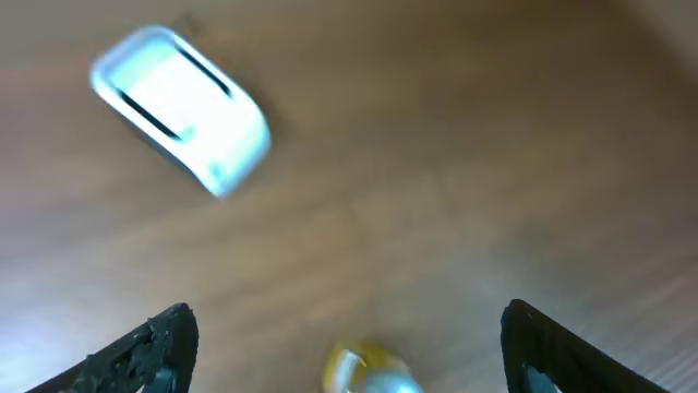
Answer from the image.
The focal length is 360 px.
<question>Depth of the point at (590, 308) from the viewer, in meters?</question>
<answer>The camera is separated from the point at (590, 308) by 0.342 m.</answer>
<question>Work out how far the point at (416, 238) is from the camera's viewpoint. Give it in meters.</question>
<answer>The camera's distance to the point at (416, 238) comes out to 0.350 m.</answer>
<question>Between the point at (377, 276) and the point at (170, 322), which is further from where the shot was taken?</question>
<answer>When the point at (170, 322) and the point at (377, 276) are compared by camera distance, the farther is the point at (377, 276).</answer>
<question>How far is the point at (172, 73) located from the point at (590, 308), in meters?</question>
<answer>As the crow flies, the point at (172, 73) to the point at (590, 308) is 0.446 m.</answer>
<question>Give me the depth of the point at (172, 73). Give it in meters.</question>
<answer>The point at (172, 73) is at a depth of 0.305 m.</answer>
<question>Camera distance of the point at (374, 319), in meters?</question>
<answer>From the lens, the point at (374, 319) is about 0.316 m away.</answer>
<question>What's the as-the-crow-flies distance from the point at (416, 238) to the point at (374, 319), in meters?</question>
<answer>Measured point to point, the point at (416, 238) and the point at (374, 319) are 0.088 m apart.</answer>
